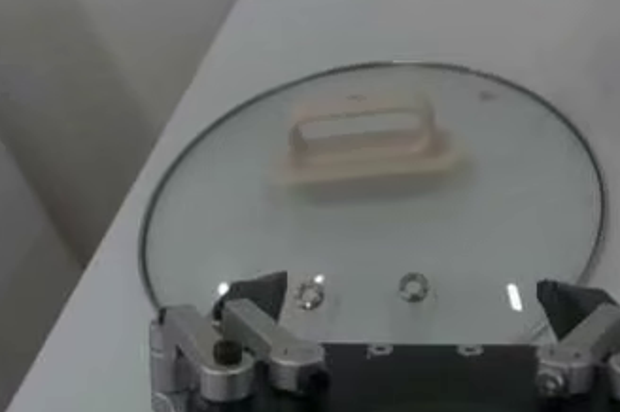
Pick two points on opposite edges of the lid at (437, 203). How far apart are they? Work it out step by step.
Actual span ≈ 28.1 cm
Endpoints: (152, 198), (604, 206)
Span in the image = sqrt((604 - 152)^2 + (206 - 198)^2) = 452 px
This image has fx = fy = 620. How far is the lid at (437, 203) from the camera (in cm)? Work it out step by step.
Depth = focal length * actual span / span in the image = 620 * 28.1 / 452 = 38.5 cm
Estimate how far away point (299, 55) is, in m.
0.535
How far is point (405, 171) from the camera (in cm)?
35.8
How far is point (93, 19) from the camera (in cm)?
73.1
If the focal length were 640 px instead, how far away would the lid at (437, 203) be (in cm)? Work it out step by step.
Depth = focal length * actual span / span in the image = 640 * 28.1 / 452 = 39.8 cm
